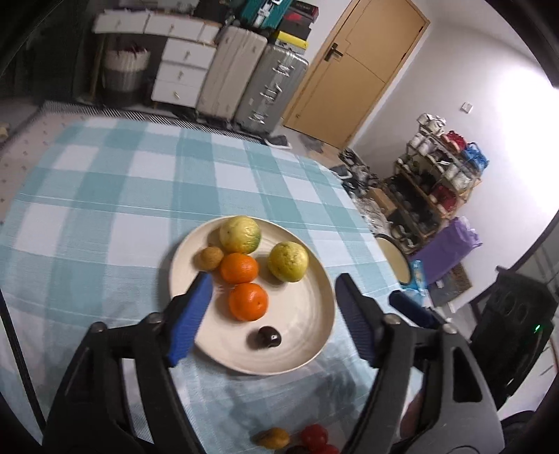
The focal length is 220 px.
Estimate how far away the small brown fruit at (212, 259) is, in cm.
23.9
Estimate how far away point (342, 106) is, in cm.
207.0
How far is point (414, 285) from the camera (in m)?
0.748
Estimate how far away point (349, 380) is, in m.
0.205
